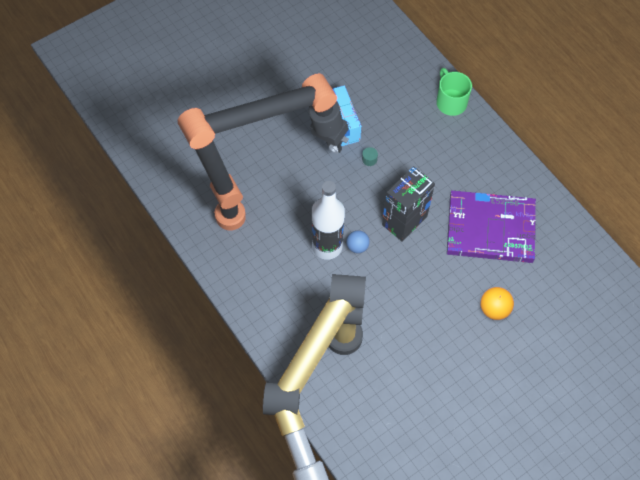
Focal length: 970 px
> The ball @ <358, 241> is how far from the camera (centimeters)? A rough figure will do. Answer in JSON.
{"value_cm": 236}
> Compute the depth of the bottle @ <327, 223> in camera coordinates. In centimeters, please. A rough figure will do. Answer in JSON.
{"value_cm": 222}
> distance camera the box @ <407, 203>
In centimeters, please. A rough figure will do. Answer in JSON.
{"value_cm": 227}
